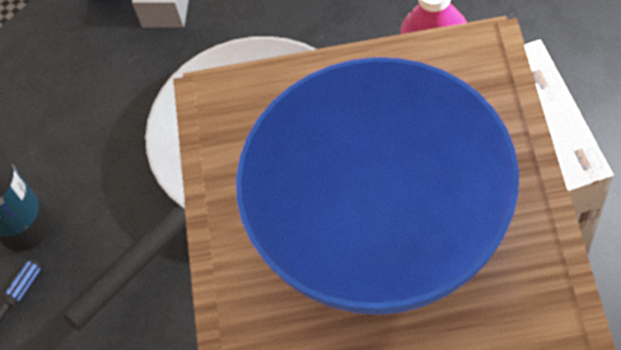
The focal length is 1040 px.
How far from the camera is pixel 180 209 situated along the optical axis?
3.641 ft

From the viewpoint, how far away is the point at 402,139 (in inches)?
25.78

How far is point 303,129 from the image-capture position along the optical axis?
2.109 feet

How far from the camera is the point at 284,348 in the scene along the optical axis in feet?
2.02

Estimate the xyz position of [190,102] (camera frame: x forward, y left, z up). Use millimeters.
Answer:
(703, 81, 49)

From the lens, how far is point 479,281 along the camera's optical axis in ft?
2.04

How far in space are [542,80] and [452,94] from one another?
36.3 cm

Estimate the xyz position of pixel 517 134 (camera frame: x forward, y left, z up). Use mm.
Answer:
(666, -133, 26)

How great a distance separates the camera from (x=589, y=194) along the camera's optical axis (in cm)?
92.5

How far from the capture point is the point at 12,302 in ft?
3.66

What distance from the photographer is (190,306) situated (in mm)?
1106

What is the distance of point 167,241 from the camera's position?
1.10 metres

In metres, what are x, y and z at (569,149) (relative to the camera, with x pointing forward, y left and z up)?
(0.922, -0.231, 0.023)
